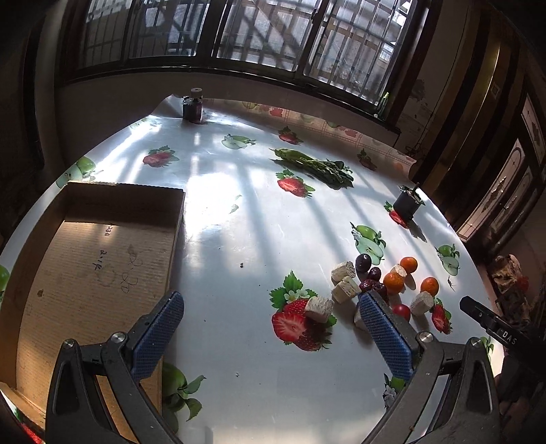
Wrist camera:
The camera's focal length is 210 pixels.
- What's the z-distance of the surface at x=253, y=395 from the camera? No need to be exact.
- 6 in.
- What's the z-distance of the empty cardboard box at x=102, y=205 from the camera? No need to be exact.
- 9 in.
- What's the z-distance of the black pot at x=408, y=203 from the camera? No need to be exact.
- 16 in.
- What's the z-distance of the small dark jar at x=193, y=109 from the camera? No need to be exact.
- 19 in.
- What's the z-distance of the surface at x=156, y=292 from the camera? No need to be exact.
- 7 in.
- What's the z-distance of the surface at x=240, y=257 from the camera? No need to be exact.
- 10 in.
